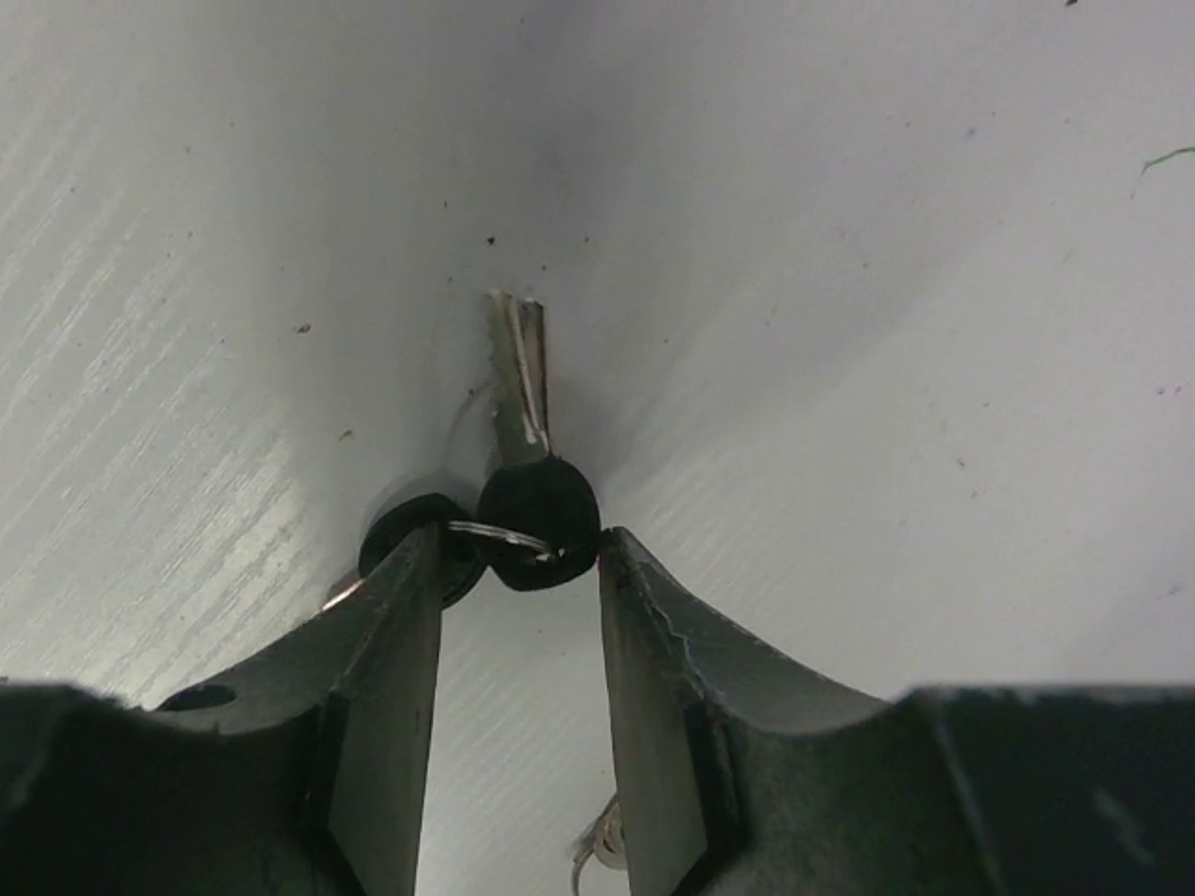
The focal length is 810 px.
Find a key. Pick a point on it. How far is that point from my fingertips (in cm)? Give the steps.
Where the fingertips would meet: pixel (519, 542), depth ≈ 15.0 cm
Key: pixel (534, 503), depth ≈ 14.8 cm
Forward = object depth − fingertip depth = 14.8 − 15.0 = -0.2 cm
Right of the fingertips ≈ 0.3 cm
Down from the fingertips ≈ -0.7 cm
Total distance = √(forward² + right² + down²) = √((-0.2)² + 0.3² + (-0.7)²) = 0.8 cm
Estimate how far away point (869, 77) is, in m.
0.141
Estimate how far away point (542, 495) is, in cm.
14.9
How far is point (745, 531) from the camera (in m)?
0.170
